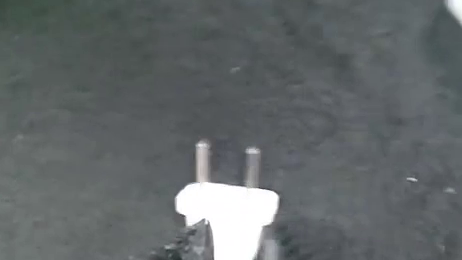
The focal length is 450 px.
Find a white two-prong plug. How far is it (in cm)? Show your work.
Position in the image: (237, 211)
Opposite edges: (176, 209), (260, 239)
Size in the image = √((260 - 176)² + (239 - 209)²) = 89 px
True size ≈ 2.5 cm
Depth = focal length · true size / size in the image = 450 · 2.5 / 89 = 12.6 cm
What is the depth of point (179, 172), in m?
0.123
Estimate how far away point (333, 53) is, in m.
0.114
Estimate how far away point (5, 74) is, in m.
0.114
